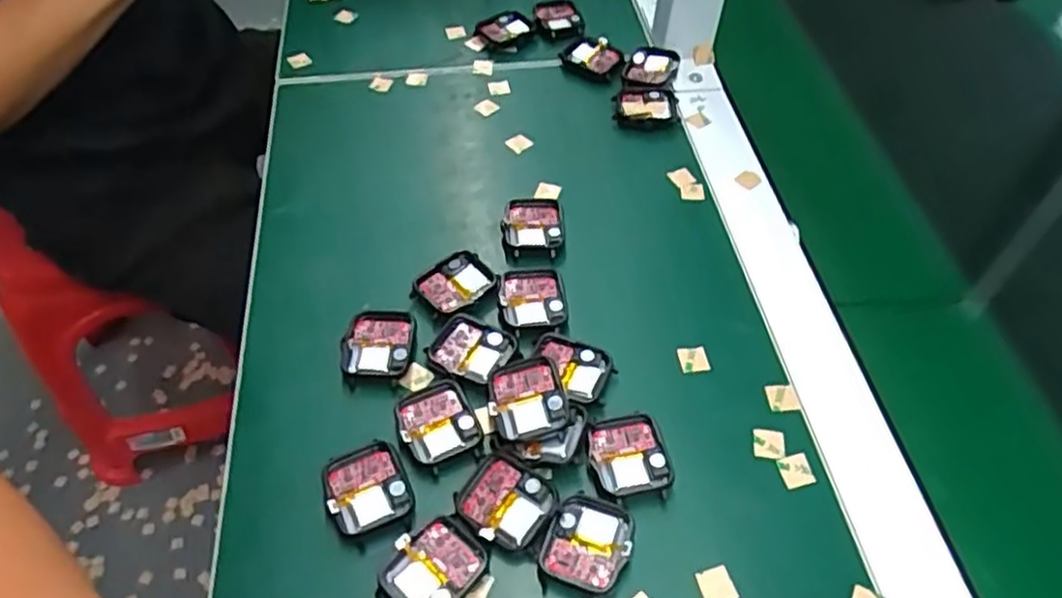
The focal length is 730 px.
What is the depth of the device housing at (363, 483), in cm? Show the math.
Edges: (369, 444), (369, 532)
Actual size ≈ 4.3 cm
Apparent size = 532 - 444 = 88 px
Depth = focal length · actual size / apparent size = 730 · 4.3 / 88 = 35.7 cm
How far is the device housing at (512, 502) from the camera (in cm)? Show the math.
Edges: (472, 475), (541, 532)
Actual size ≈ 4.2 cm
Apparent size = √((541 - 472)² + (532 - 475)²) = 89 px
Depth = focal length · actual size / apparent size = 730 · 4.2 / 89 = 34.4 cm
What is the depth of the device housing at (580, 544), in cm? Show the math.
Edges: (606, 501), (572, 587)
Actual size ≈ 4.3 cm
Apparent size = √((606 - 572)² + (587 - 501)²) = 92 px
Depth = focal length · actual size / apparent size = 730 · 4.3 / 92 = 34.1 cm
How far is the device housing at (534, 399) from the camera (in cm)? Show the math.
Edges: (489, 415), (563, 389)
Actual size ≈ 4.0 cm
Apparent size = √((563 - 489)² + (415 - 389)²) = 78 px
Depth = focal length · actual size / apparent size = 730 · 4.0 / 78 = 37.4 cm
